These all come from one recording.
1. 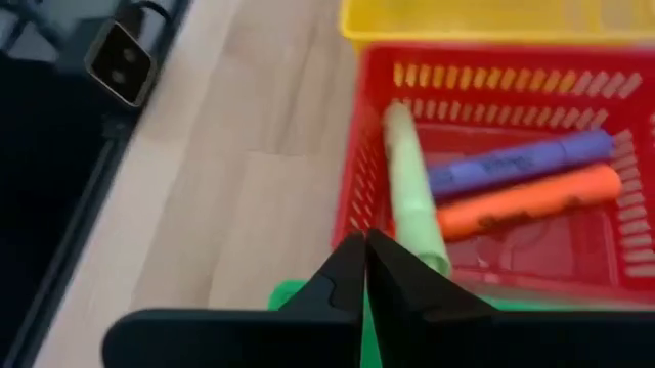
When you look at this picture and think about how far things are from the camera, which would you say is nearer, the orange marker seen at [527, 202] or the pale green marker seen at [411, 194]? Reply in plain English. Going with the pale green marker.
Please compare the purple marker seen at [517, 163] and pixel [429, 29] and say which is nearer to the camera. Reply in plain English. It's the purple marker seen at [517, 163].
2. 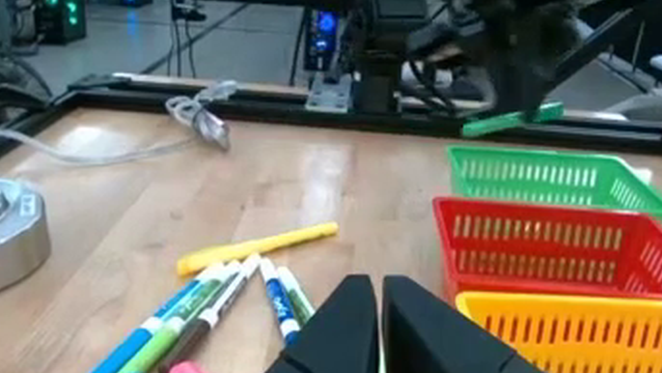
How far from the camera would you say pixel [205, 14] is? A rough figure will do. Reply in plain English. Around 1.26 metres.
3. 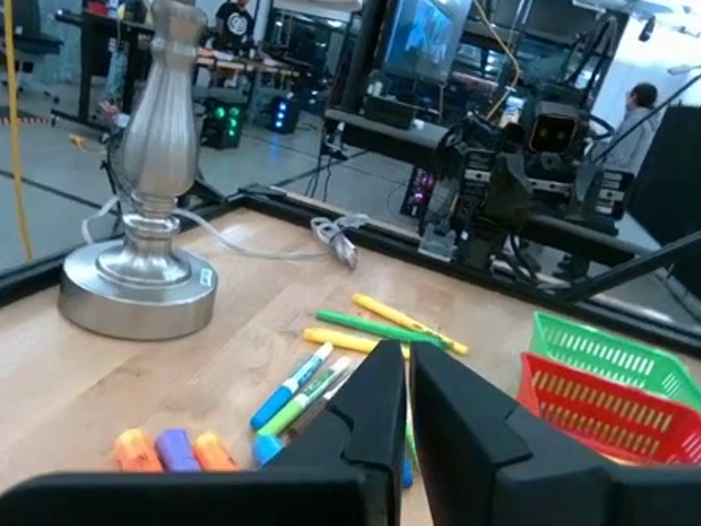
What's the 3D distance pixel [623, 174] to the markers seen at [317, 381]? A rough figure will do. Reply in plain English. It comes to 0.40 metres.
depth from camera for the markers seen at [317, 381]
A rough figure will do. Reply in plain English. Approximately 0.40 metres.
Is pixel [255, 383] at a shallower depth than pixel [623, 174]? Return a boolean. true
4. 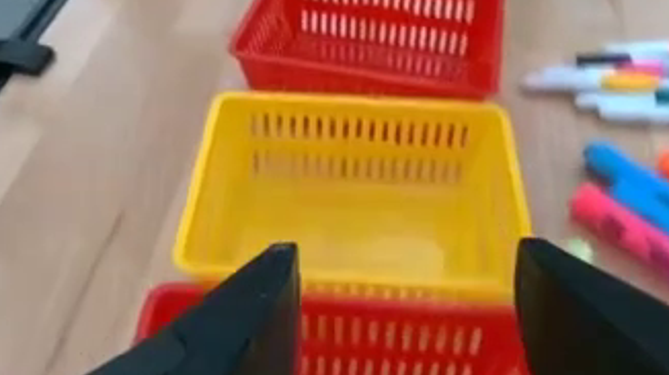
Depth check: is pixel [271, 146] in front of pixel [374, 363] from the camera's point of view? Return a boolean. false
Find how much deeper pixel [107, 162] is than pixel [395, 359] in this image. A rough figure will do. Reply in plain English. 0.10 metres more distance.
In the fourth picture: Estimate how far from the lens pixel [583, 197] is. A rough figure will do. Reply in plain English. It's roughly 0.36 metres from the lens.
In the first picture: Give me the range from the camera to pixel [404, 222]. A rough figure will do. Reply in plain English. Depth: 0.13 metres.
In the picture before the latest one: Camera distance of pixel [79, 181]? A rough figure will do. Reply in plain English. Roughly 3.33 metres.
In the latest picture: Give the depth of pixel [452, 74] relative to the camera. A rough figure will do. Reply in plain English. About 0.44 metres from the camera.
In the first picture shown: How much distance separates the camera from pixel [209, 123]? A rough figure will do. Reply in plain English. Roughly 0.23 metres from the viewpoint.
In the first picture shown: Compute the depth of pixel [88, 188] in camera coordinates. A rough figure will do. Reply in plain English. Depth: 0.22 metres.
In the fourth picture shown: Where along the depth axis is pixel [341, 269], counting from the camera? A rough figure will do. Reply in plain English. 0.34 metres, roughly.
